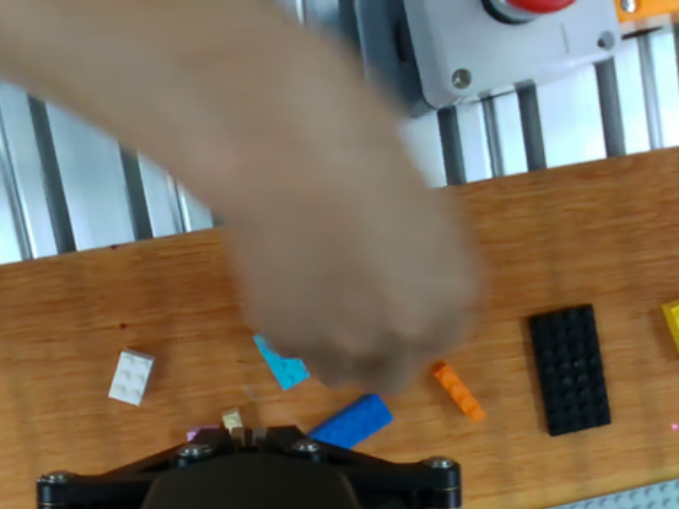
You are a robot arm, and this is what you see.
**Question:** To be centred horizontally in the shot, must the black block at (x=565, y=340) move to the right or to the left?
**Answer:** left

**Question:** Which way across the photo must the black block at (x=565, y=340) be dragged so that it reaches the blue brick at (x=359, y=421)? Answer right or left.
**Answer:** left

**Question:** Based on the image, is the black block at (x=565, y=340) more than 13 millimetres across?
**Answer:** yep

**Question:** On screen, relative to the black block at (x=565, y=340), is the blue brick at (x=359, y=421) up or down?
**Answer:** down

